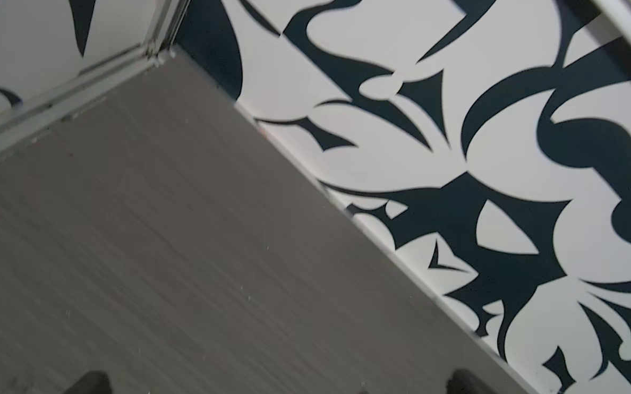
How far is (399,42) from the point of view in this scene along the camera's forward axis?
485 millimetres

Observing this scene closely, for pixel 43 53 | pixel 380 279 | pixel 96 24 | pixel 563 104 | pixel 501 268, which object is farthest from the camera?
pixel 501 268

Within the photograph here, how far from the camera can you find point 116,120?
41.5 cm

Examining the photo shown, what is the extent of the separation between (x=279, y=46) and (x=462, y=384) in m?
0.52

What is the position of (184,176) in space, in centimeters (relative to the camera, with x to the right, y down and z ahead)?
(-17.1, -2.6, 44.4)

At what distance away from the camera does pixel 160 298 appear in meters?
0.36

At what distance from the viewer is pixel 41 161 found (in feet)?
1.11

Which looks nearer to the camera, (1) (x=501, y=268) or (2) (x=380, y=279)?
(2) (x=380, y=279)

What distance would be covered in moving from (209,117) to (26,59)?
9.04 inches

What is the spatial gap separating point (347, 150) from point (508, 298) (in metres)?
0.38

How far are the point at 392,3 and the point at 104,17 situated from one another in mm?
370

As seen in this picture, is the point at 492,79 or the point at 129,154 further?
the point at 492,79

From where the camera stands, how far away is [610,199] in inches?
20.72

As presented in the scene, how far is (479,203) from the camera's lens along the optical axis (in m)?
0.58

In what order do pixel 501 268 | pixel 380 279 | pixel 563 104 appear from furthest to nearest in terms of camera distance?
pixel 501 268, pixel 380 279, pixel 563 104

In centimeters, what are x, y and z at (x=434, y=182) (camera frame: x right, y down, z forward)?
(18.3, -2.2, 58.6)

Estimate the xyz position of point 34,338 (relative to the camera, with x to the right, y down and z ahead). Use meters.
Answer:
(-0.236, 0.111, 0.276)

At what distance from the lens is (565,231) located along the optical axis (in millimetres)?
571

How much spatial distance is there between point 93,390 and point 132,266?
11.89 inches

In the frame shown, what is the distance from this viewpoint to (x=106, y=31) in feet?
1.48

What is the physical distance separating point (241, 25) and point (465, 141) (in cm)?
36.6

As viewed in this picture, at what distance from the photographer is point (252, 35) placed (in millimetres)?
532
